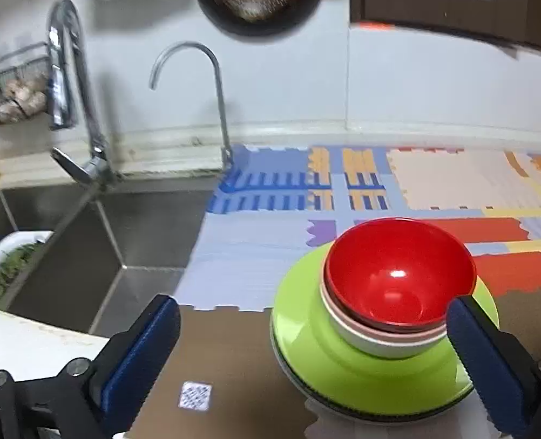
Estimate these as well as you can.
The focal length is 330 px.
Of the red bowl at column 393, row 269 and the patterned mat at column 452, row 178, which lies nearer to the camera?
The red bowl.
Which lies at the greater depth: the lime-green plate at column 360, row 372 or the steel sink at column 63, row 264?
The steel sink.
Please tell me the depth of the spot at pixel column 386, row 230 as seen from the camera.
27.6 cm.
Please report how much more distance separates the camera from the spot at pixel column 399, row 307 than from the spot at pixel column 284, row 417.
3.9 cm.
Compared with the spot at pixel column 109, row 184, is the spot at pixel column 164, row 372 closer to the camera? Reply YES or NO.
YES.
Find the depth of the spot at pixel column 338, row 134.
59.8 cm.
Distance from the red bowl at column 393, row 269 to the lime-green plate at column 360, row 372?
9.5 cm.
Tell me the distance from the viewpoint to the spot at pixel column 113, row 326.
55.6 cm.
